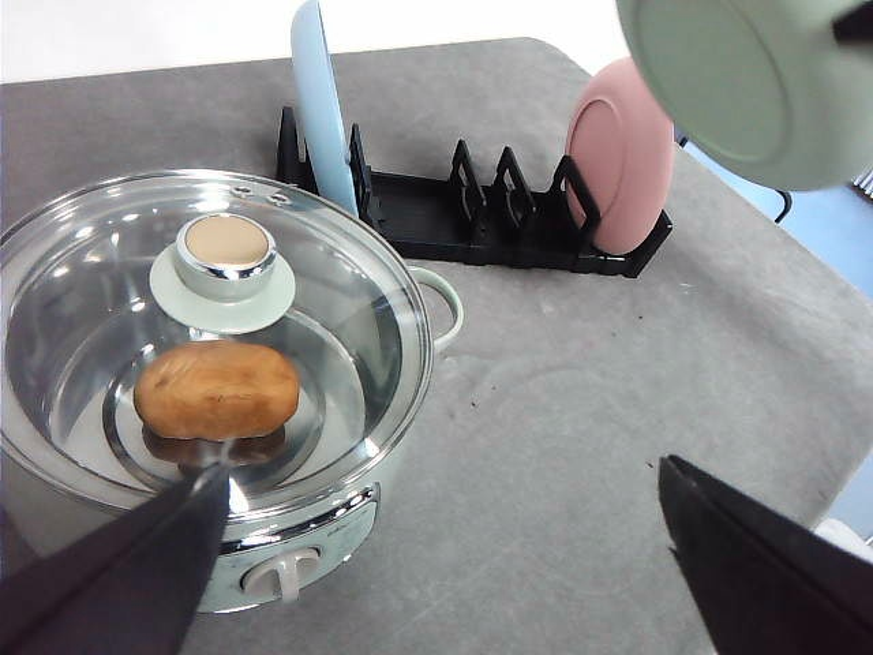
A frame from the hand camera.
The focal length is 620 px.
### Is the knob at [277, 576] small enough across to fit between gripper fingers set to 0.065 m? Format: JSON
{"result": true}

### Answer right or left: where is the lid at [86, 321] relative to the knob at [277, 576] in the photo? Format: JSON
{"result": "left"}

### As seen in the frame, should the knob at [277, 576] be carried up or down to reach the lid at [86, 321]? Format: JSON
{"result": "up"}

